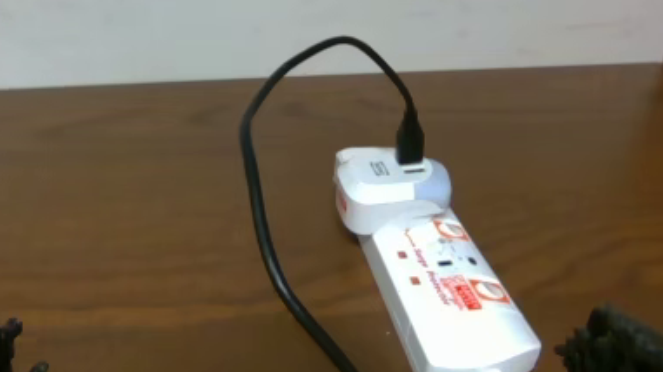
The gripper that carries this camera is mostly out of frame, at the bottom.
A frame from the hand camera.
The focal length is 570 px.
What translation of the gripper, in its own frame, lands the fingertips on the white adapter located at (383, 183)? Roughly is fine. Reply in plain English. In the gripper's frame, the offset from the fingertips to the white adapter located at (383, 183) is 6 centimetres right, 9 centimetres down and 25 centimetres forward.
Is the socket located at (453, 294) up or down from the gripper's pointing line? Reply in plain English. In the gripper's own frame, pointing straight at the socket located at (453, 294) requires the gripper to move down.
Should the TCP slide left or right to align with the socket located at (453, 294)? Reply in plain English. In the photo, the socket located at (453, 294) is found to the right of the gripper.
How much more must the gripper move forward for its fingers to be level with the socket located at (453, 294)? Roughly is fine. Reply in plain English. In the gripper's forward direction, the gap from the tips to the socket located at (453, 294) measures 17 centimetres.
